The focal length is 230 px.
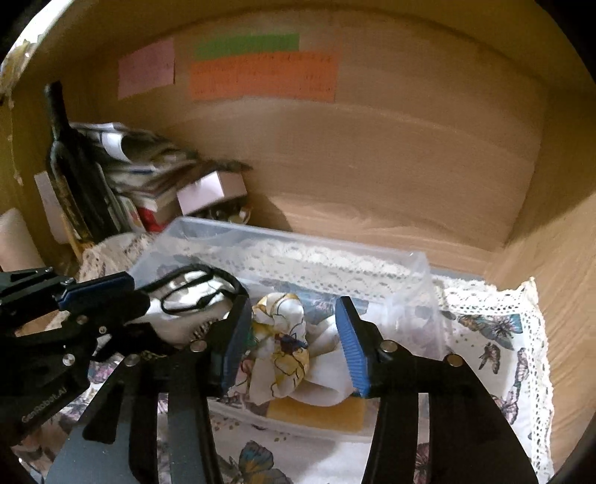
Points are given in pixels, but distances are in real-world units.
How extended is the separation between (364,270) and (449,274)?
0.182 metres

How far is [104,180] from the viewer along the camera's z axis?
0.703 ft

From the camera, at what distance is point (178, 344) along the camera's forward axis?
5.65 inches

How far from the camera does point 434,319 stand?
0.136 metres

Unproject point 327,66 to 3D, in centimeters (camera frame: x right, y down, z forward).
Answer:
(4.1, -21.0, 20.5)

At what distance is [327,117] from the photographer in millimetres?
245

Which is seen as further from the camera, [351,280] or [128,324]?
[351,280]

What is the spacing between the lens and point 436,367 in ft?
0.216

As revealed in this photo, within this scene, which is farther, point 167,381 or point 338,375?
point 338,375

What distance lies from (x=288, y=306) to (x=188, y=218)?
5.74 inches

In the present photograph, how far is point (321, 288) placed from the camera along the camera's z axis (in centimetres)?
25.3

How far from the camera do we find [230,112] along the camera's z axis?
0.874ft

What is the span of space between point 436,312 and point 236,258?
0.226 meters

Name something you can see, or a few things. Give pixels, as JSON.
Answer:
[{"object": "dark wine bottle", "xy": [71, 160]}, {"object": "yellow sponge", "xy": [317, 413]}, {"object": "clear plastic bin", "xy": [335, 257]}]

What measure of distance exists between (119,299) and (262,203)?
25.5cm

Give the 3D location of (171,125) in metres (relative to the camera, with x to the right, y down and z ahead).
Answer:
(-0.190, -0.192, 0.291)

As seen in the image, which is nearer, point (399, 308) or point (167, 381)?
point (167, 381)

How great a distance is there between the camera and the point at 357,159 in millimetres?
268
